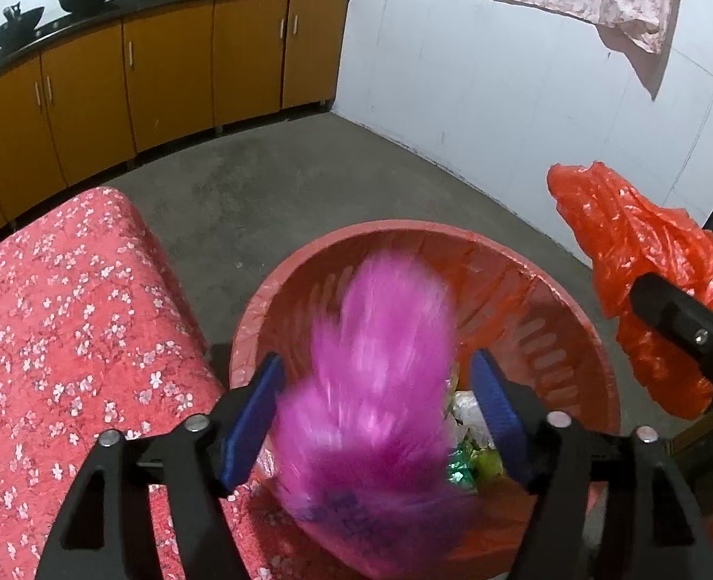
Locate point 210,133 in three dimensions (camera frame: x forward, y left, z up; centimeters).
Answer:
(144.0, 77.0, 78.9)

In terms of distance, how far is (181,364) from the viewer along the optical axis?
175mm

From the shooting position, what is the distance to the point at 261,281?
88.5 centimetres

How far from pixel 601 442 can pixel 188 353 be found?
0.691 feet

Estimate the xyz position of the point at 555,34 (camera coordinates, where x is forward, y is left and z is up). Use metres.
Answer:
(0.714, -0.672, 0.876)

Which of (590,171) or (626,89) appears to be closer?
(590,171)

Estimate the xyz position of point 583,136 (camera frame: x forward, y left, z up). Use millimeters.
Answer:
(851, -789, 530)

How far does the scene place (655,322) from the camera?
84 millimetres

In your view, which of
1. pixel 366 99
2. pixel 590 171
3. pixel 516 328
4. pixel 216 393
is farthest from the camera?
pixel 366 99

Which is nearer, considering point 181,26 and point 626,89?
point 626,89

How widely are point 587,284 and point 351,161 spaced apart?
1.105m

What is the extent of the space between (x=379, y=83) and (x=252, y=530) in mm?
1739

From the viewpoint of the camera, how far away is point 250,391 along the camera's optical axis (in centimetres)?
9.3

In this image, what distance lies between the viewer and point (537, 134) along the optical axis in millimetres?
991

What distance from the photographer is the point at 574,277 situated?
101.7cm

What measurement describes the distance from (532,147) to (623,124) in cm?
38.7

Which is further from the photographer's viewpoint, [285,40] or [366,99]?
[366,99]

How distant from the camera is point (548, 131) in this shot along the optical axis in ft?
3.118

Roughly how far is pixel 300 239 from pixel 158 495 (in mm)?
930

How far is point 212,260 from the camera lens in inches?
35.86

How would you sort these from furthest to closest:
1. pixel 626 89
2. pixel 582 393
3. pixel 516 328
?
1. pixel 626 89
2. pixel 516 328
3. pixel 582 393

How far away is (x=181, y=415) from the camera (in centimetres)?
15.1

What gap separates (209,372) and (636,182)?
1262mm
